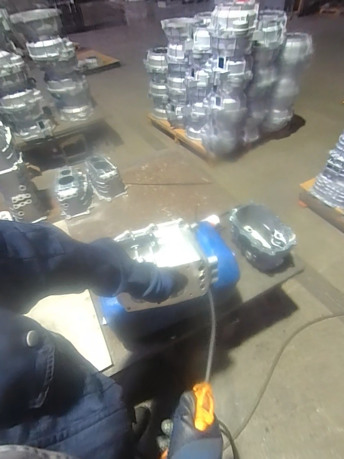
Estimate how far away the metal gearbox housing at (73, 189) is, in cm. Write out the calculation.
Edges: (71, 166), (70, 218)
Physical size ~ 28.6 cm
Size in the image = sqrt((71 - 70)**2 + (218 - 166)**2) = 52 px
Focal length ~ 240 px
Distance = focal length * physical size / size in the image = 240 * 28.6 / 52 = 132.0 cm
